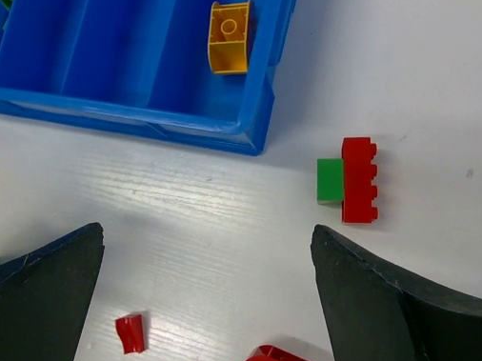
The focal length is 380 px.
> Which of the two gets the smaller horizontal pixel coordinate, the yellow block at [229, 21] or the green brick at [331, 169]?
the yellow block
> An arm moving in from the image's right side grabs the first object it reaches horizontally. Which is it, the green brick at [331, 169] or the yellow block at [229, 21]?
the green brick
